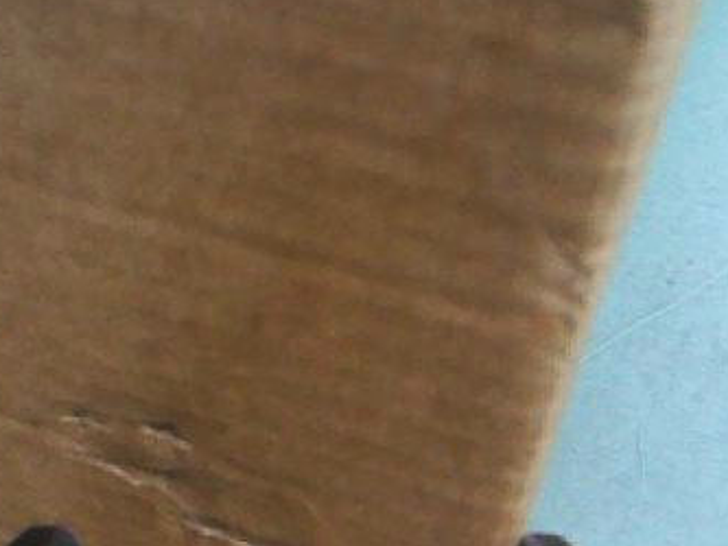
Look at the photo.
Locate a small crumpled dent with one point.
Answer:
<160, 470>
Tell me how far into the scene the point at <156, 376> sits, measured from the camera.
Answer:
11.2 cm
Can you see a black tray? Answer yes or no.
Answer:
No
